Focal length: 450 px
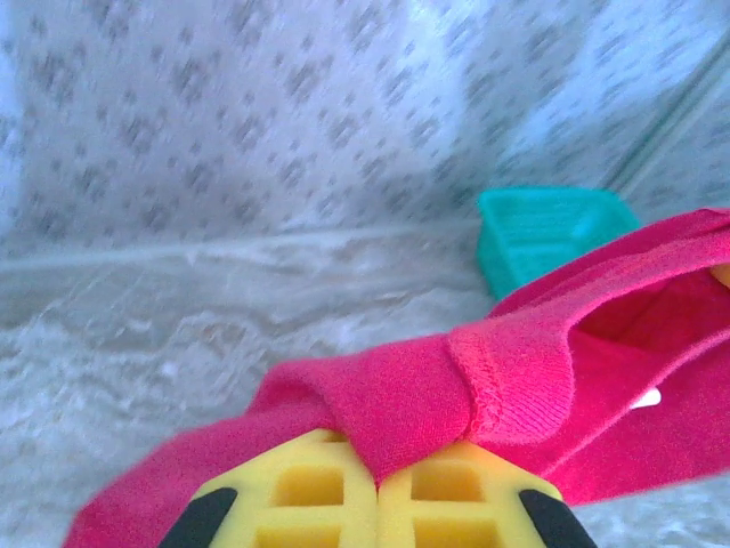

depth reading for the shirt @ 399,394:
78mm
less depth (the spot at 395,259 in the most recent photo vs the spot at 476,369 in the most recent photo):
the spot at 476,369 in the most recent photo
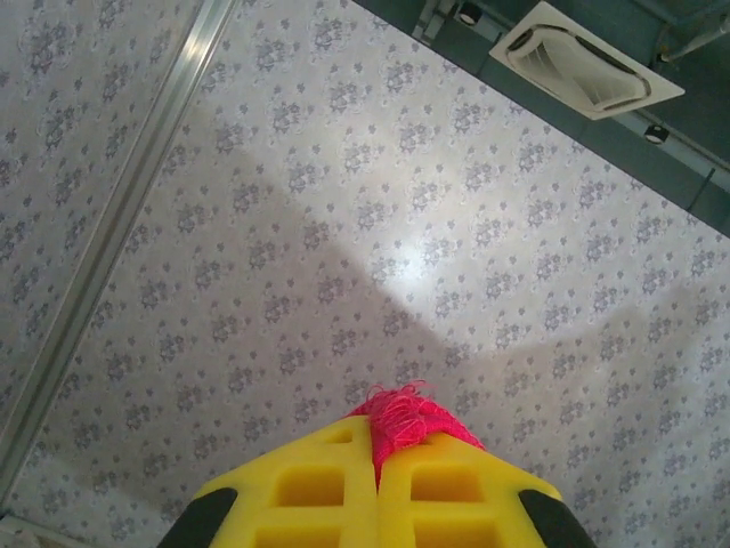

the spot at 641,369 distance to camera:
758mm
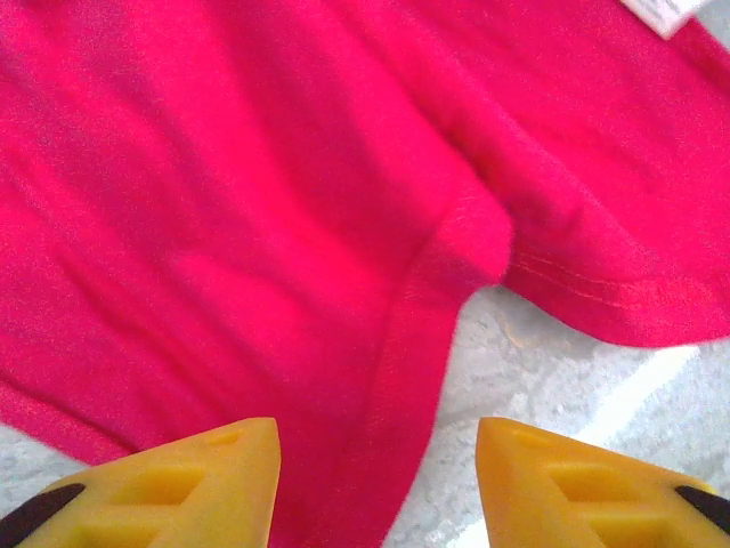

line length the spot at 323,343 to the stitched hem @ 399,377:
31mm
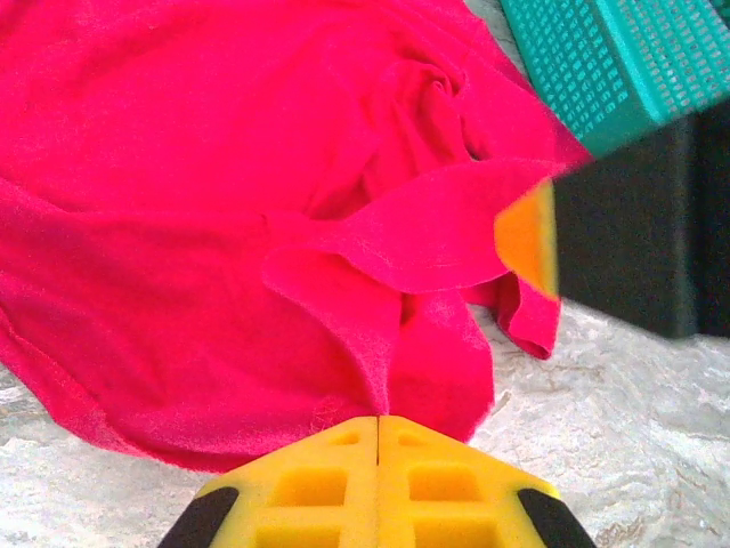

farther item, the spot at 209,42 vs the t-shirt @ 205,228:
the spot at 209,42
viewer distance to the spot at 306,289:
212mm
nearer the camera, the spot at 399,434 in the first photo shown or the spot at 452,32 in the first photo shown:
the spot at 399,434 in the first photo shown
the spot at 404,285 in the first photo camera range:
647mm
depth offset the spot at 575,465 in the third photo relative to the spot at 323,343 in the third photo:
-97mm
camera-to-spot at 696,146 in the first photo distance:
698mm
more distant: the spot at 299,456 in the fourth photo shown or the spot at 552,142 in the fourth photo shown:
the spot at 552,142 in the fourth photo shown
